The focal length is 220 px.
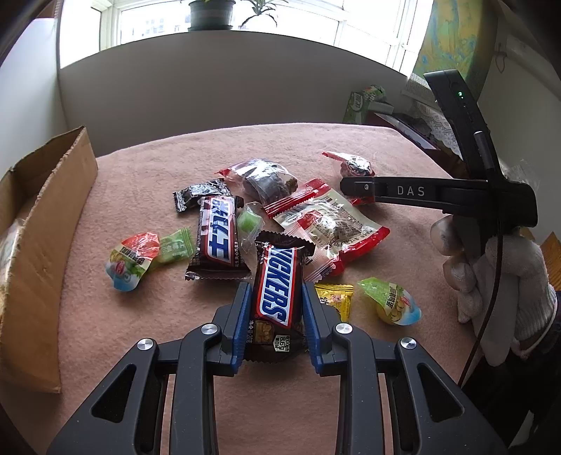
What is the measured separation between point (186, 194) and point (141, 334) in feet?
0.399

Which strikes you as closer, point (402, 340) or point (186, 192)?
point (402, 340)

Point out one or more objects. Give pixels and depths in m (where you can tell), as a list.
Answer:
- red-white pouch (337, 227): 0.161 m
- pink-covered table (134, 318): 0.105 m
- open cardboard box (42, 224)

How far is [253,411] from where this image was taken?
3.30 inches

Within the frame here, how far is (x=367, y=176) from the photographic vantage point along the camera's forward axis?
0.200 metres

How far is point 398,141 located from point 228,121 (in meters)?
0.555

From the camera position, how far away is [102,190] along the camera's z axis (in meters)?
0.172

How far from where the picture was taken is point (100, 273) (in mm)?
119

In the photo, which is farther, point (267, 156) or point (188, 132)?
point (188, 132)

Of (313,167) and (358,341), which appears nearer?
(358,341)

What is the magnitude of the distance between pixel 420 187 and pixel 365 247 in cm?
6.3

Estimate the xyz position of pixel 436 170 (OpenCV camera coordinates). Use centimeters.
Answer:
(31.2, -12.0, 32.3)

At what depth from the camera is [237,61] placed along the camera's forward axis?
0.516 meters

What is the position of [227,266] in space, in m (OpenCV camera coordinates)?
(-0.031, 0.021, 0.131)

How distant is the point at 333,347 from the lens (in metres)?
0.072

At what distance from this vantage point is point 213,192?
0.178m

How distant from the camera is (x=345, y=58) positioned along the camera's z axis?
0.626 m

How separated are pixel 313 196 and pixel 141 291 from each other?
6.14 inches
